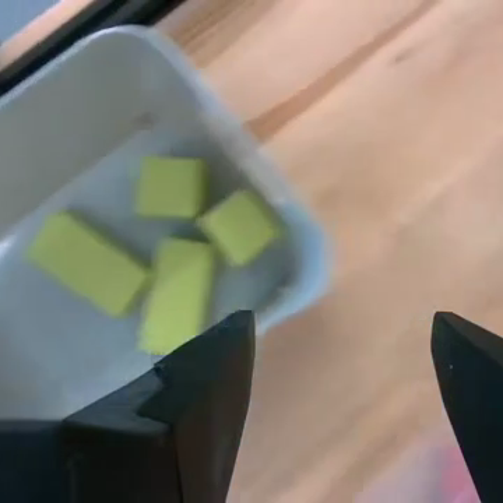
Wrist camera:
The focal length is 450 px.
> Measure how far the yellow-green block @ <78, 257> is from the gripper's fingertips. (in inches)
7.2 inches from the fingertips.
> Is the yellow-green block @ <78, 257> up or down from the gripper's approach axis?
It's down in the gripper's frame.
